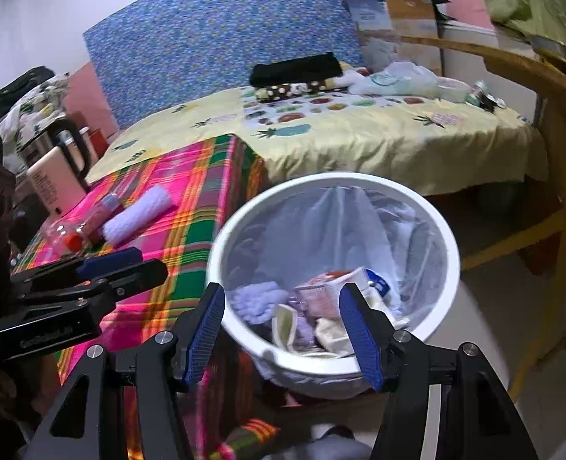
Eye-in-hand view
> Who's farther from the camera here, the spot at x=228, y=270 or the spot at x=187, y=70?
the spot at x=187, y=70
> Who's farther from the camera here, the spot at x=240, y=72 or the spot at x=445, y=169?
the spot at x=240, y=72
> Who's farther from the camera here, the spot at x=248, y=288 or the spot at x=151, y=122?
the spot at x=151, y=122
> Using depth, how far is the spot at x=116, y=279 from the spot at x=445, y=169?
0.729 m
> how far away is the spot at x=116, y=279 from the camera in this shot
0.124 m
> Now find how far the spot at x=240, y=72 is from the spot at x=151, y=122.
0.579 m
